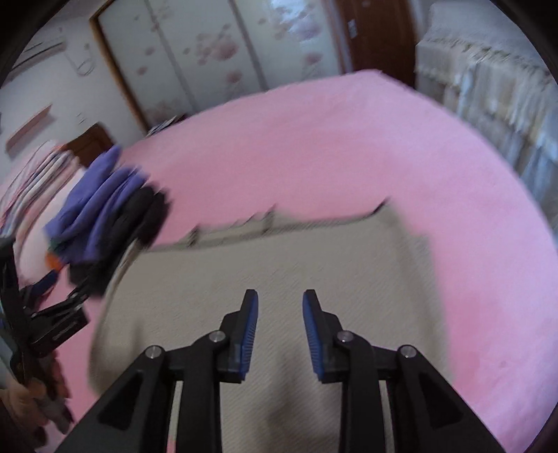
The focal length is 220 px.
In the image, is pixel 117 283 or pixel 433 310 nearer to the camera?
pixel 433 310

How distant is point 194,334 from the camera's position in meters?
0.241

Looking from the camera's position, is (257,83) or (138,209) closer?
(138,209)

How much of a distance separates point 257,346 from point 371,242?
0.601 feet

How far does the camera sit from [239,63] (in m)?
1.337

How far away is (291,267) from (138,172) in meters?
0.426

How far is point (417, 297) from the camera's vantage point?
0.187m

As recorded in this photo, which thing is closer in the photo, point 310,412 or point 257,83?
point 310,412

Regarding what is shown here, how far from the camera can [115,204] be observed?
0.347 m

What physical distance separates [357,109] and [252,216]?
0.480m

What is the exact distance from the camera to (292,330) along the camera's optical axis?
0.215 meters

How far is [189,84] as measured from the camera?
4.838 feet

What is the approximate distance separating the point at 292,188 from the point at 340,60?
68.24 inches

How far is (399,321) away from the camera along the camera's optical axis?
0.182 meters

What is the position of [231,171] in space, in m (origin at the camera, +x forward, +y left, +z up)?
(0.474, 0.113, 0.158)

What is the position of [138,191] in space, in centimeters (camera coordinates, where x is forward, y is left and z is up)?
(39.4, 31.4, 10.7)

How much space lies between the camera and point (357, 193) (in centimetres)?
31.2

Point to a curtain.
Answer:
(495, 91)
